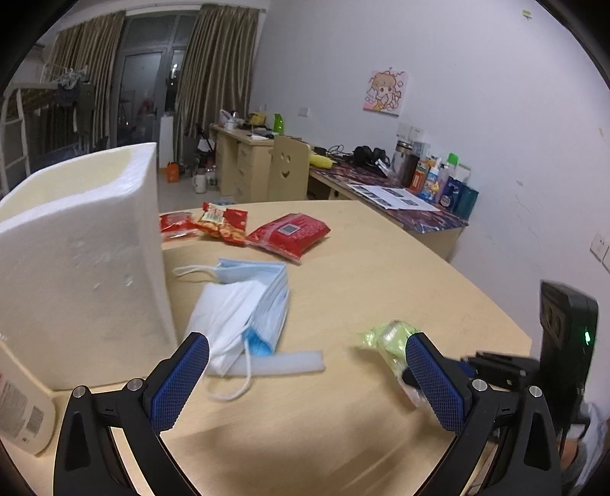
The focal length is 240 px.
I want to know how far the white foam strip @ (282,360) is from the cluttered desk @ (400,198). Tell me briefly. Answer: Looks like 77.2 centimetres.
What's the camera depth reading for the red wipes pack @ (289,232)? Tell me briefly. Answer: Approximately 33.7 centimetres.
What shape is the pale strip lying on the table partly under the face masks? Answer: It is a long, thin rectangle.
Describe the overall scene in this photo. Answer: A light wooden table in a room holds several items, with black gripper fingers in the foreground. Behind it are more desks with assorted belongings along a pale wall. Long curtains hang beside a glass door at the back.
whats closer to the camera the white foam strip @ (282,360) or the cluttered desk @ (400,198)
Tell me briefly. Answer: That would be the white foam strip.
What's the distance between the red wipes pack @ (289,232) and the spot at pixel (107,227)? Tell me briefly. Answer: 26.7 centimetres or so.
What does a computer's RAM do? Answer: It temporarily holds the data and programs the computer is currently using.
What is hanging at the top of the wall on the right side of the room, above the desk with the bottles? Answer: It is a picture of a cartoon character.
